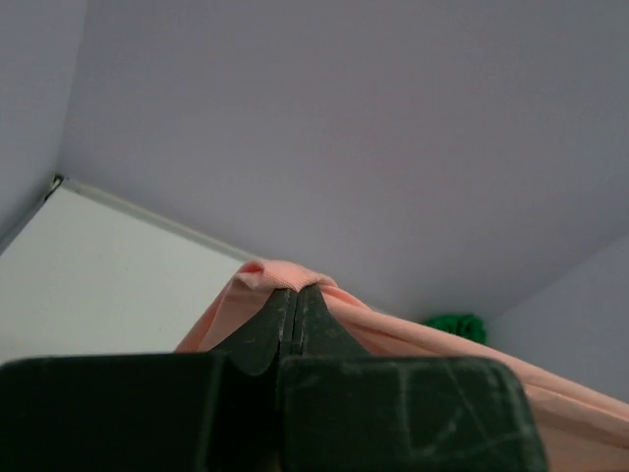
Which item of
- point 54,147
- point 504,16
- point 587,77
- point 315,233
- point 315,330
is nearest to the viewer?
point 315,330

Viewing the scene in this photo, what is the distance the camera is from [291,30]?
61.5 cm

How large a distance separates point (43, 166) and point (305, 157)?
0.500 m

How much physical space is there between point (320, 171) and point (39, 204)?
554 mm

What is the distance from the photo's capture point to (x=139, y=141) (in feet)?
2.472

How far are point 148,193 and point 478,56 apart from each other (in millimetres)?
696

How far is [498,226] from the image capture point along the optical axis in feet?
2.924

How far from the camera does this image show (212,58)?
25.50 inches

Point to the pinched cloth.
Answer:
[280, 278]

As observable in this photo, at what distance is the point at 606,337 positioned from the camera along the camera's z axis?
862 millimetres

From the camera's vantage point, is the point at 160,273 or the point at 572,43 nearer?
the point at 572,43

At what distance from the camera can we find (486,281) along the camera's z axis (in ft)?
3.362

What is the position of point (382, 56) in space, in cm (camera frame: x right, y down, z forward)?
(10.9, -30.9, 63.8)

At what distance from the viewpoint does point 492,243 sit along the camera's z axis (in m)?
0.929

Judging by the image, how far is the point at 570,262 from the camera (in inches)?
38.19

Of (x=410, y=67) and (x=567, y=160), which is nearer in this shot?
(x=410, y=67)

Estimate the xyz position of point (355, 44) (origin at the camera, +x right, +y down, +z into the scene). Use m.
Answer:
(0.062, -0.323, 0.627)

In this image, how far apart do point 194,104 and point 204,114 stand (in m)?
0.025
